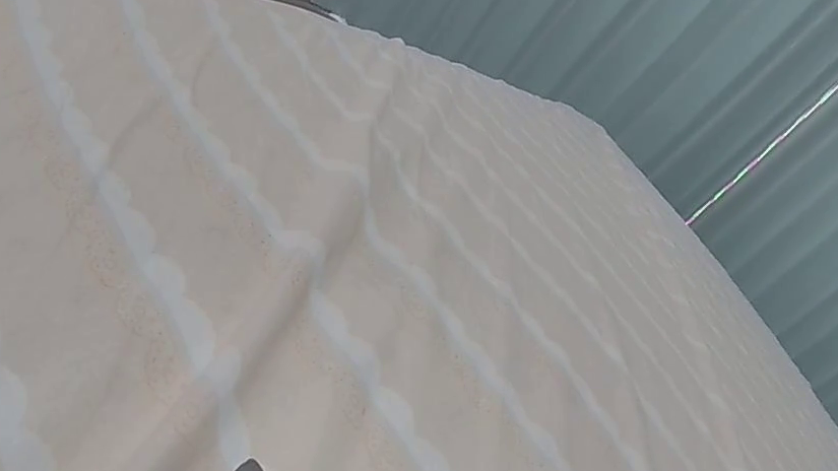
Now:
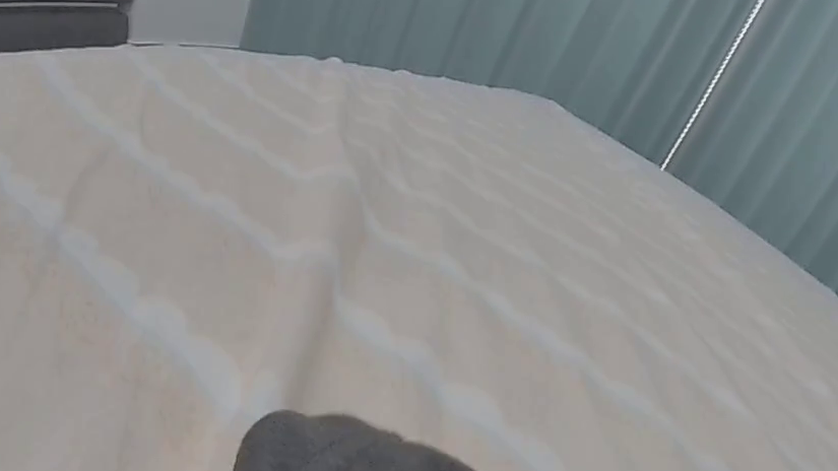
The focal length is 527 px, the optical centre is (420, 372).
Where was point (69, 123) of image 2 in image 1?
[132, 65]
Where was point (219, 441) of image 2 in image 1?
[184, 391]
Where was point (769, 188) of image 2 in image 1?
[785, 270]
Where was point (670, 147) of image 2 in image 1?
[702, 204]
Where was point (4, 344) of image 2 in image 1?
[38, 271]
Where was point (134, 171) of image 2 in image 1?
[177, 128]
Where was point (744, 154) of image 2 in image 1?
[770, 231]
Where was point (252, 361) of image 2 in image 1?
[227, 332]
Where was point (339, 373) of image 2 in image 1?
[293, 358]
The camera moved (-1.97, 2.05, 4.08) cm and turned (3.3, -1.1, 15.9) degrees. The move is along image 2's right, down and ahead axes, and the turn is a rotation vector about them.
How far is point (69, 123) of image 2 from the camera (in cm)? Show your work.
Same point in image 1: (132, 65)
Lens distortion: too large to triangulate
Estimated depth ≈ 24.3 cm
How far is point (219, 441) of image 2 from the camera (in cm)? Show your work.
Same point in image 1: (184, 391)
Lens distortion: too large to triangulate
Estimated depth ≈ 14.0 cm
